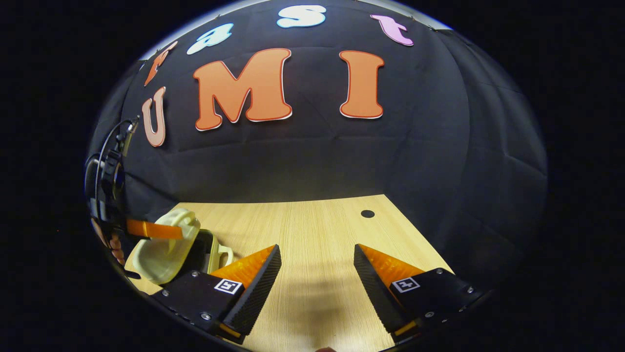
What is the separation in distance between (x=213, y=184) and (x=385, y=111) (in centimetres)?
75.0

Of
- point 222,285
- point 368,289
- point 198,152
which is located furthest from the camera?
point 198,152

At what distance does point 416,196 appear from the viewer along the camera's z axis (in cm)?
67.4

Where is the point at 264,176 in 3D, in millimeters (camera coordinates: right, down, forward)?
(-185, -20, 569)

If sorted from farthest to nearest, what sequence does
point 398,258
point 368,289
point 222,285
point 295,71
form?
point 295,71
point 398,258
point 368,289
point 222,285

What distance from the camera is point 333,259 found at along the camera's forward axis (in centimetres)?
36.8

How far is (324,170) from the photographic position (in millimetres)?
578

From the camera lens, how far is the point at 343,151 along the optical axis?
53.9 centimetres

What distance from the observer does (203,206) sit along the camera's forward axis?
1.970ft

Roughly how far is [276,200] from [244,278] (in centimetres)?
56.5

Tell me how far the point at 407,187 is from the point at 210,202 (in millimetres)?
943

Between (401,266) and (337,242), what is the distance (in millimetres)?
364

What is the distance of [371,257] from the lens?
0.366 ft

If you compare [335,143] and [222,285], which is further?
[335,143]

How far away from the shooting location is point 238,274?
0.09m

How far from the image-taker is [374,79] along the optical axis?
0.39m

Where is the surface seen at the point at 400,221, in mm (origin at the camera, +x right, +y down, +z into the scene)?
(312, 163, 487)

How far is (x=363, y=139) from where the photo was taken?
51.6 cm

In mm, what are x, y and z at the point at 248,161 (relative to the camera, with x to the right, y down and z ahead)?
(-234, -83, 527)

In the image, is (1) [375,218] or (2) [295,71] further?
(1) [375,218]

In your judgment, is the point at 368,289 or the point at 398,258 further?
the point at 398,258

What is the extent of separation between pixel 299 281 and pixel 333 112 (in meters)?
0.56

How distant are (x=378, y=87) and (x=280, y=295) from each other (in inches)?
28.98
